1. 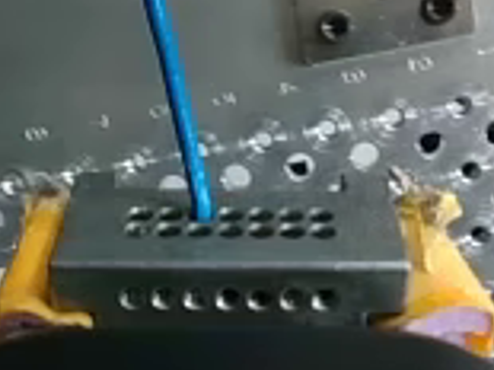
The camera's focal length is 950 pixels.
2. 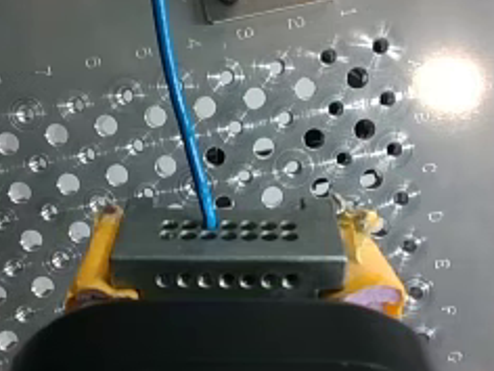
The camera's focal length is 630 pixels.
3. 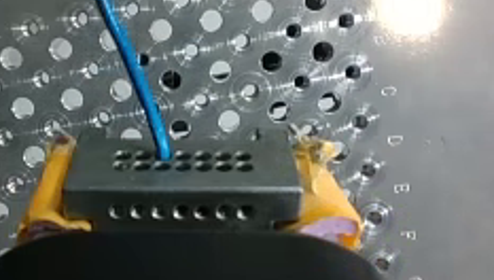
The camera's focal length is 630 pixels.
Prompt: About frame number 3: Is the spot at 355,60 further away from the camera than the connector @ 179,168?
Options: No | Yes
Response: Yes

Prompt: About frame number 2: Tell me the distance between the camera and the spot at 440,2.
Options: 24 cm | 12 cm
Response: 24 cm

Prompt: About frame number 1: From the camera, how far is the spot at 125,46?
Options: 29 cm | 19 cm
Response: 29 cm

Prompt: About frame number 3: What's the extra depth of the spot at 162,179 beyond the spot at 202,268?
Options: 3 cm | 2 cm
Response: 3 cm

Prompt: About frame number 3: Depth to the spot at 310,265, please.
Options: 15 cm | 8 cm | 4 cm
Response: 8 cm

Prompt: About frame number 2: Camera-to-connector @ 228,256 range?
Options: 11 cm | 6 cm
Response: 11 cm

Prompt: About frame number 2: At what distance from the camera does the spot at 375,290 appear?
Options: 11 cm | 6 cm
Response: 11 cm

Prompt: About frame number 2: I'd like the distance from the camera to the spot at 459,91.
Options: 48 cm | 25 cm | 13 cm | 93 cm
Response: 25 cm

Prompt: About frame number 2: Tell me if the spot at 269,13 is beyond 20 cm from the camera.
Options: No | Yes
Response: Yes

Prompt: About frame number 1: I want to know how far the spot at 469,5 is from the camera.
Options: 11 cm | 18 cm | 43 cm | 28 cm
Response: 28 cm

